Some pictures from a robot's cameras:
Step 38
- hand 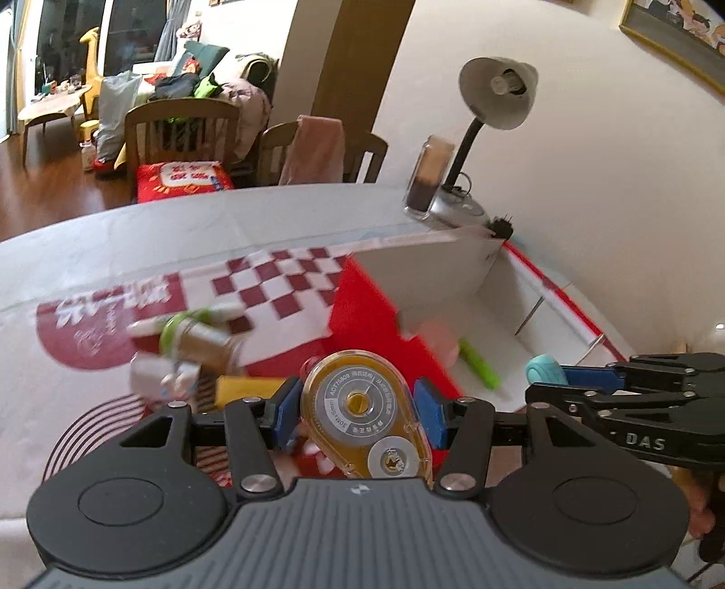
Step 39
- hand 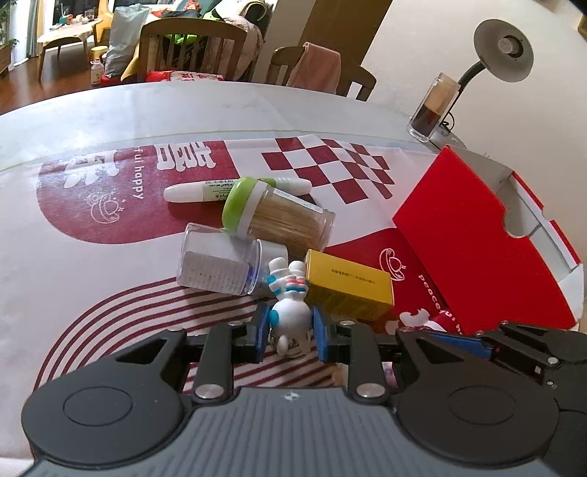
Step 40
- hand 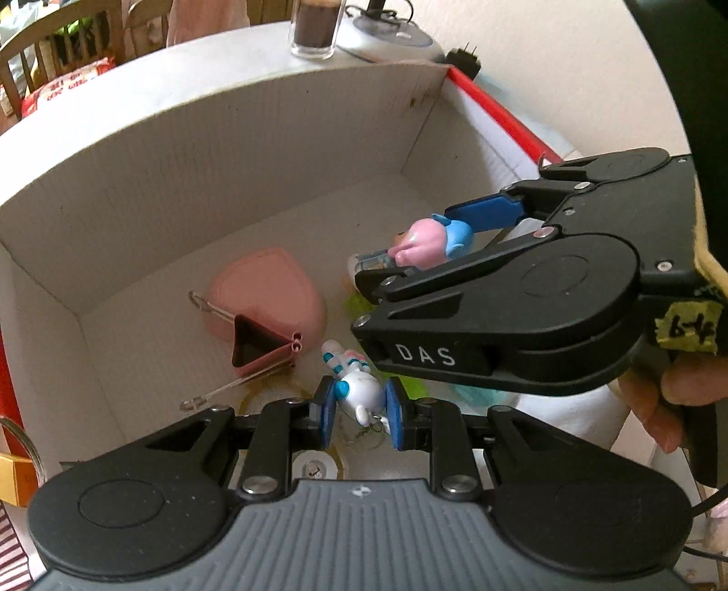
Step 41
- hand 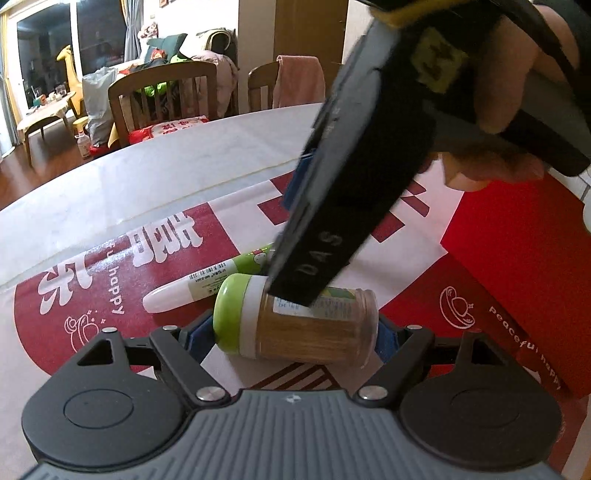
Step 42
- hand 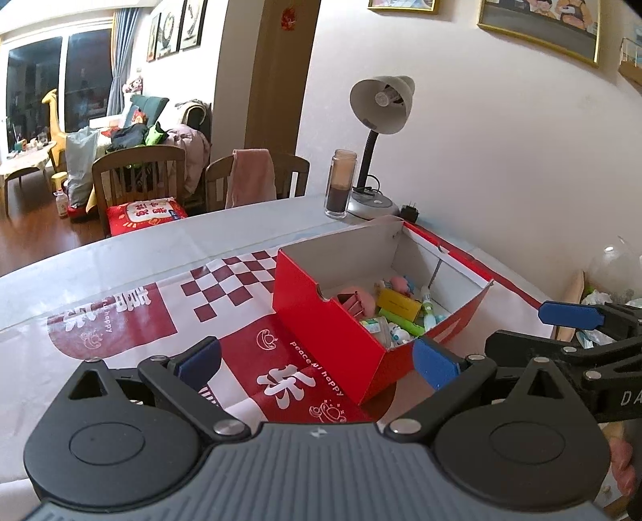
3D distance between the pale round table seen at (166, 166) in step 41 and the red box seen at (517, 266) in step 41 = 36.1 cm
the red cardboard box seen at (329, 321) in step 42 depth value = 34.2 cm
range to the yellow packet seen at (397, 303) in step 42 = 46.4 cm
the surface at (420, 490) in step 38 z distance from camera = 5.9 cm
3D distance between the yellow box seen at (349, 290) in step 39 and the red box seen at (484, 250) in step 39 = 13.5 cm
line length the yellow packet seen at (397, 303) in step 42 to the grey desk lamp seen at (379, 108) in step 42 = 44.2 cm
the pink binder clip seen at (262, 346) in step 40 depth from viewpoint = 14.7 cm
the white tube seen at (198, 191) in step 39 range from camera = 21.9 cm
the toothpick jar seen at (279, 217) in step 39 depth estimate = 19.5 cm
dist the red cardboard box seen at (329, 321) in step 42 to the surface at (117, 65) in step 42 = 480.3 cm
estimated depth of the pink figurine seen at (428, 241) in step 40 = 15.7 cm
